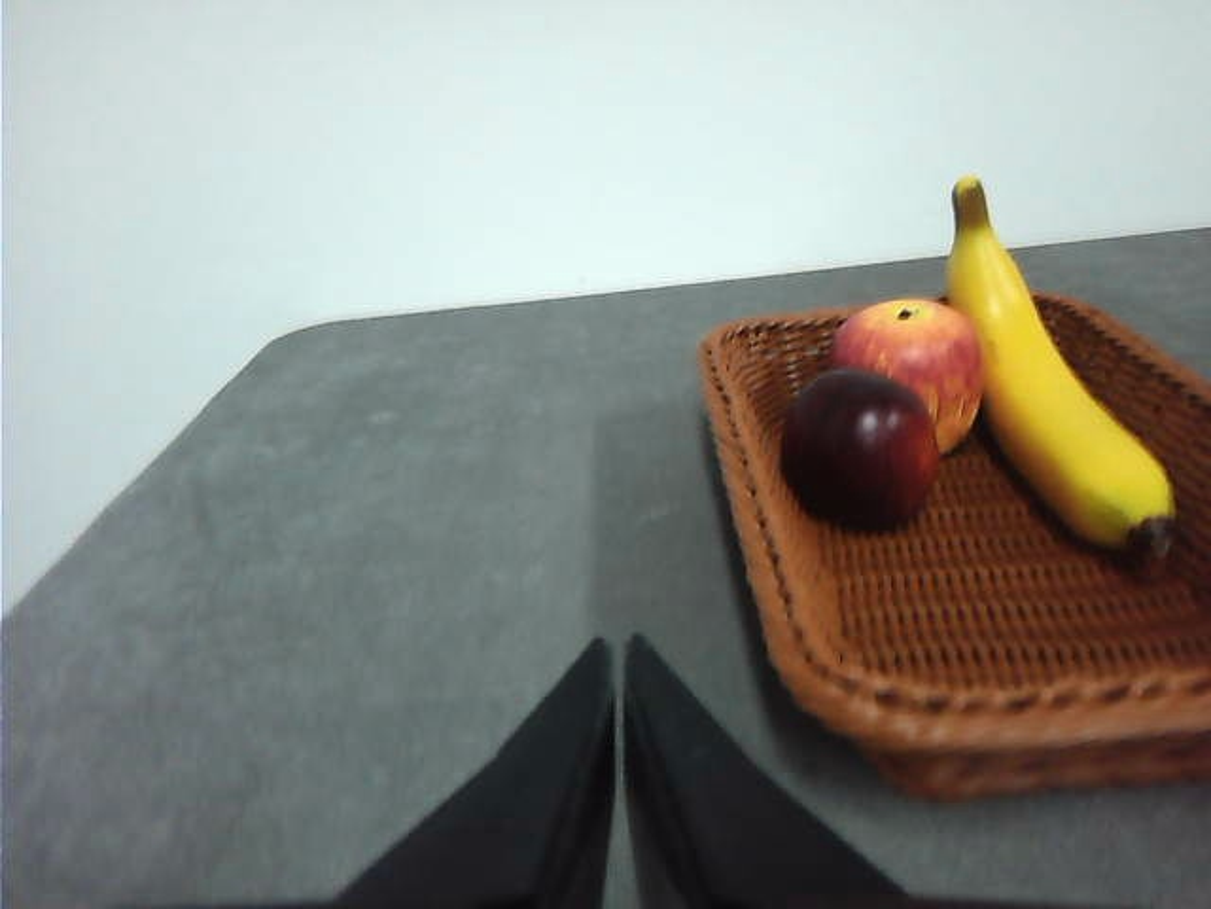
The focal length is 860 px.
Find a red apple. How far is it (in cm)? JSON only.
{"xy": [918, 341], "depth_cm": 37.4}
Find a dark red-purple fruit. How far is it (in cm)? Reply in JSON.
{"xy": [859, 445], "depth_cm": 33.7}
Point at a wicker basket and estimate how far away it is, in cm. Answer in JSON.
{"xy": [990, 654], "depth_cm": 29.5}
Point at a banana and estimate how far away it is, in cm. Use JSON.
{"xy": [1066, 444], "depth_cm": 34.3}
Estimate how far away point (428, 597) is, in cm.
37.2
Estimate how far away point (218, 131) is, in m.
0.654
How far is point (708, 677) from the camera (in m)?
0.313
